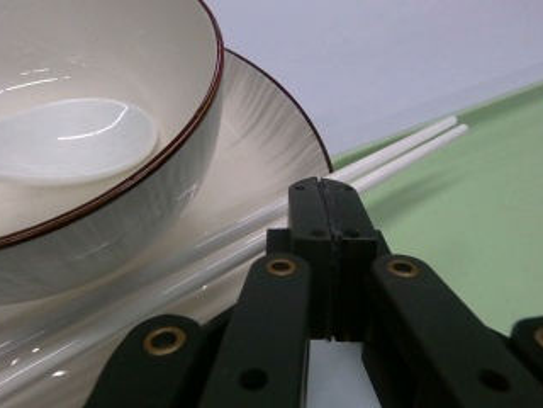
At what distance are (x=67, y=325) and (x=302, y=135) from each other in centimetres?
10.5

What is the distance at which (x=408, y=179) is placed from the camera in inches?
6.92

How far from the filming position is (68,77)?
138mm

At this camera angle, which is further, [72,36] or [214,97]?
[72,36]

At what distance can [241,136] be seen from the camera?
0.165m

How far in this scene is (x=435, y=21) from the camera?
26.4cm

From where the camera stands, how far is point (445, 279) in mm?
150

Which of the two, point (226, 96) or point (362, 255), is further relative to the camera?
point (226, 96)

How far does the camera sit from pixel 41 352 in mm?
106

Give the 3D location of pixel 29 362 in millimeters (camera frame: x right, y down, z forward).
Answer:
(-67, 44, 103)

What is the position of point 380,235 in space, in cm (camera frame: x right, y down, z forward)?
(2.6, 0.8, 8.8)

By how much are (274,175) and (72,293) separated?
8.8cm

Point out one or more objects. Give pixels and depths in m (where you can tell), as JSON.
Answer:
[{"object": "white spoon", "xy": [65, 140]}, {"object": "plate", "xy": [274, 126], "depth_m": 0.158}, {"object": "bowl", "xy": [90, 221], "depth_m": 0.072}, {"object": "chopsticks", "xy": [396, 152], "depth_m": 0.177}, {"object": "tray", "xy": [533, 194], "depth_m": 0.180}]

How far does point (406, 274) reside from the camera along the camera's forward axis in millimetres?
71

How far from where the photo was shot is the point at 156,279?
12.6cm

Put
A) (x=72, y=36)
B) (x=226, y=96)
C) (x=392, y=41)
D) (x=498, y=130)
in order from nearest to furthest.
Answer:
(x=72, y=36)
(x=226, y=96)
(x=498, y=130)
(x=392, y=41)

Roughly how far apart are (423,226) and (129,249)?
4.89 inches

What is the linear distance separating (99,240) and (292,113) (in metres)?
0.098
